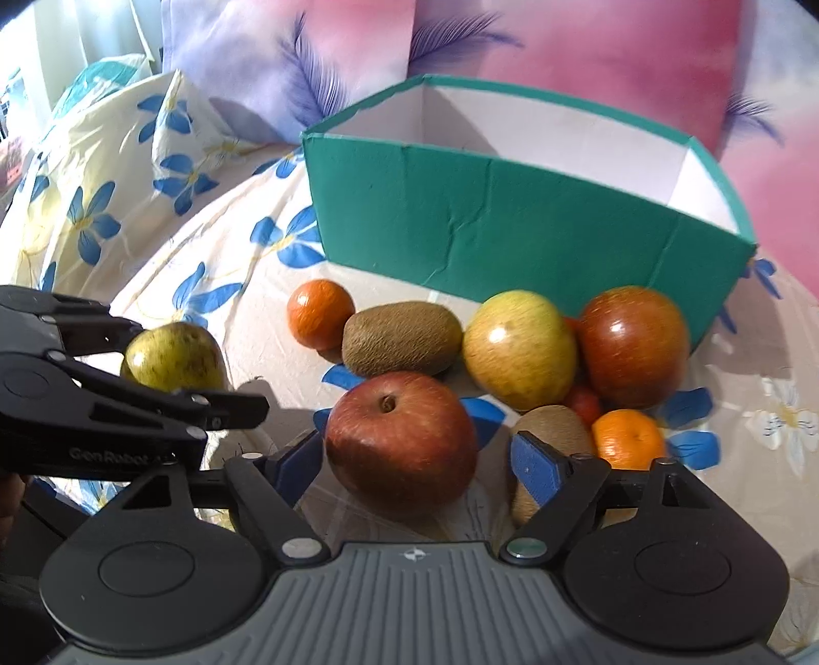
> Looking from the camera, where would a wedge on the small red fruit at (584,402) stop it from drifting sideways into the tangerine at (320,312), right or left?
Left.
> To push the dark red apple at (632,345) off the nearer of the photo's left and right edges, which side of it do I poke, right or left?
Left.
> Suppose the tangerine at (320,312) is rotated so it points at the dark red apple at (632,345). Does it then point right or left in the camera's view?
Right.
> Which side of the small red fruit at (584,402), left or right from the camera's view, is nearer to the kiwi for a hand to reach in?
Left.
